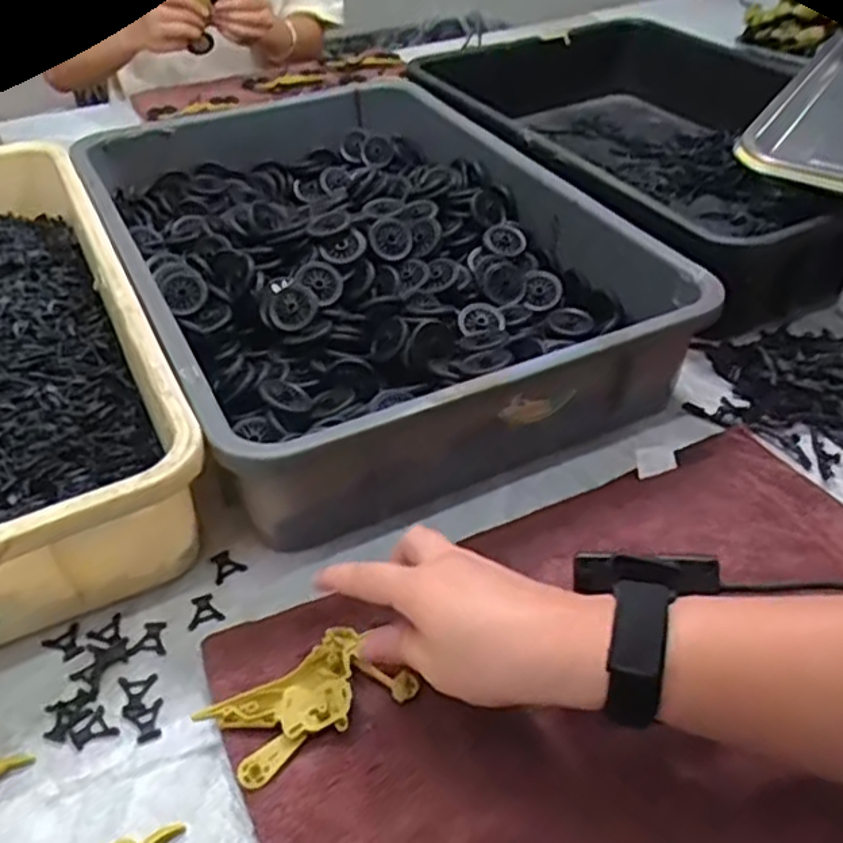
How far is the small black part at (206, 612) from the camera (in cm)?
46.9
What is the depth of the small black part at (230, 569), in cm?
49.5
